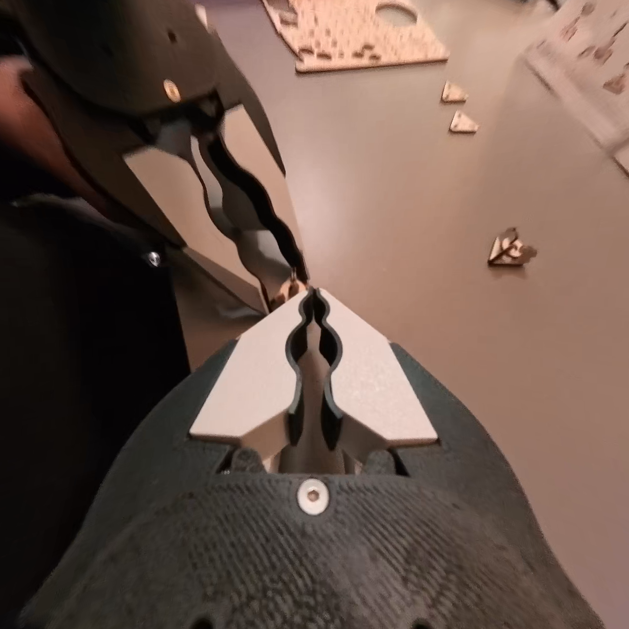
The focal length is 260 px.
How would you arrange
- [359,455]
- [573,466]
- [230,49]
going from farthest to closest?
[230,49] > [573,466] > [359,455]

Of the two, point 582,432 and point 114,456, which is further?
point 582,432

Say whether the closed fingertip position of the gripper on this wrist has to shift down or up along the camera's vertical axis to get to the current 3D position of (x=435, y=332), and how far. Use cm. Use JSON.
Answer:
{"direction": "down", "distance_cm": 2.7}

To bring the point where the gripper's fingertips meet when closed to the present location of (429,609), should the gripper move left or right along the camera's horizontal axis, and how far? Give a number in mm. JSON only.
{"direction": "right", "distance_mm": 17}

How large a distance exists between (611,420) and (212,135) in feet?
0.99

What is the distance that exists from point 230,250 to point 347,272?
0.09 m

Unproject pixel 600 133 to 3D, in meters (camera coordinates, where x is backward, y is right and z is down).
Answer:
(-0.277, 0.300, -0.190)

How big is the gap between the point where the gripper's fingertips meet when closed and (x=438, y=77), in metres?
0.31

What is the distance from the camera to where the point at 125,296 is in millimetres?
168

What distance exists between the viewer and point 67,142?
0.10 meters

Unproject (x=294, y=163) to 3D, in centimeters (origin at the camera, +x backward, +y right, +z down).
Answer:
(-22.6, -1.7, -12.9)

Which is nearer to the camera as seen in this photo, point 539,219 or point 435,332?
point 435,332

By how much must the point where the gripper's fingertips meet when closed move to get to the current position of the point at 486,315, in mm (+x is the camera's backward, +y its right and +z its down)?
(-39, 125, 15)

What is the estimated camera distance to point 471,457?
6.0 cm

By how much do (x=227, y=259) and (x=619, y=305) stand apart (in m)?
0.29

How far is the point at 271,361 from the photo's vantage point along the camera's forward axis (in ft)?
0.28

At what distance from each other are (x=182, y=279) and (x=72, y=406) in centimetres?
8.9

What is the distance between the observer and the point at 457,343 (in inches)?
7.19

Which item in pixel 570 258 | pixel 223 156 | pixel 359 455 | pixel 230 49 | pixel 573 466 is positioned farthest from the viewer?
pixel 230 49

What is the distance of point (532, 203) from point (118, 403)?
350mm

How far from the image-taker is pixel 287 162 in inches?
8.87

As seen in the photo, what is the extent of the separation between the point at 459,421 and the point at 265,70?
0.35 meters

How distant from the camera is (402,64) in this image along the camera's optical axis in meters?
0.29

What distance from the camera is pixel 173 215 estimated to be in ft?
0.40

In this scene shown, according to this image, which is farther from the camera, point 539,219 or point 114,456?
point 539,219

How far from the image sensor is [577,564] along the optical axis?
0.14 m

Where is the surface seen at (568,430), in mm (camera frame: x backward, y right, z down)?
(-168, 162, 74)
